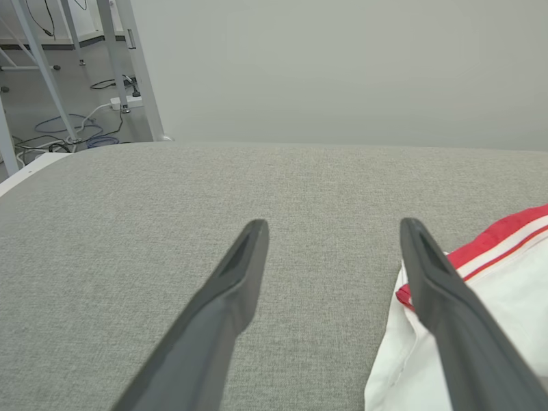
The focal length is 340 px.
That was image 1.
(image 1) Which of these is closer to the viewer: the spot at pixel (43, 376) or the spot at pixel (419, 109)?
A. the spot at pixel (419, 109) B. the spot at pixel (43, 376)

B

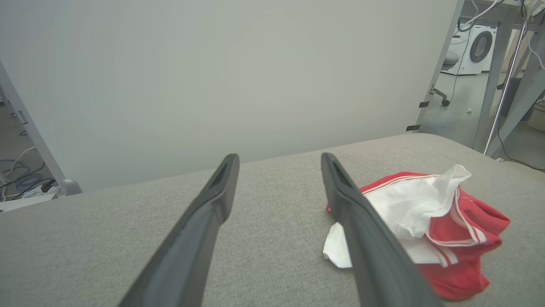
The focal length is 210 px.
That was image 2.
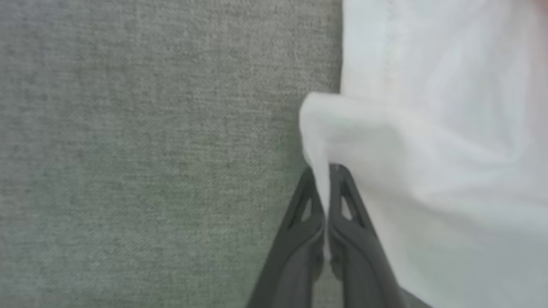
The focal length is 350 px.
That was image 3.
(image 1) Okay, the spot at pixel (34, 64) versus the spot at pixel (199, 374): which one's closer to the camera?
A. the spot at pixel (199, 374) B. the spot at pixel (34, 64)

A

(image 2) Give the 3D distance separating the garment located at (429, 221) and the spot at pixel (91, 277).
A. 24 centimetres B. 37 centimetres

B

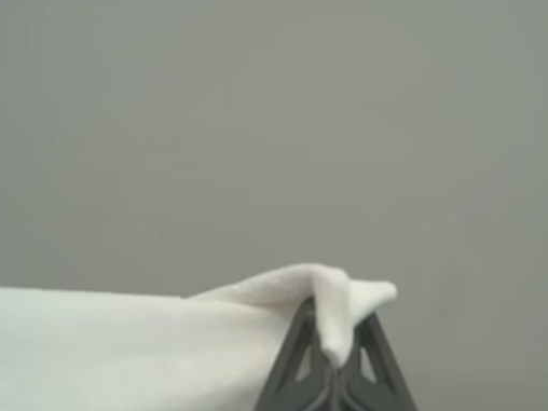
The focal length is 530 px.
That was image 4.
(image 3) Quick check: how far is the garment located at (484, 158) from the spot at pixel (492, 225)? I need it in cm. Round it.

2 centimetres.

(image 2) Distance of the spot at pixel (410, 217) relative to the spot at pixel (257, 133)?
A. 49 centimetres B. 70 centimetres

A

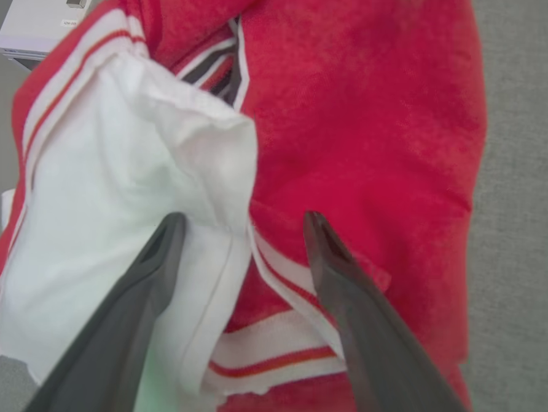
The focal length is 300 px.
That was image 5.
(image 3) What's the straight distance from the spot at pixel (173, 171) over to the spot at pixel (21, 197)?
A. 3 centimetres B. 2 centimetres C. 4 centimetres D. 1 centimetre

C

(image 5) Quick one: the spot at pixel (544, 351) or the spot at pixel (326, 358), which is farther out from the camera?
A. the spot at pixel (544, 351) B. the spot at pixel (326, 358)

A

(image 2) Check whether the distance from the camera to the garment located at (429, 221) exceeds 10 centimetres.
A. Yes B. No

A

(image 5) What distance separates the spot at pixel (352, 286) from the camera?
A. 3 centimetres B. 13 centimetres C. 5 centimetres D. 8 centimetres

D

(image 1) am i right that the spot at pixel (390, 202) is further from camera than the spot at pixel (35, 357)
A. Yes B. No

A

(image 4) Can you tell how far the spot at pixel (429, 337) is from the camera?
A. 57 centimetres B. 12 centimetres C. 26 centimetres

A

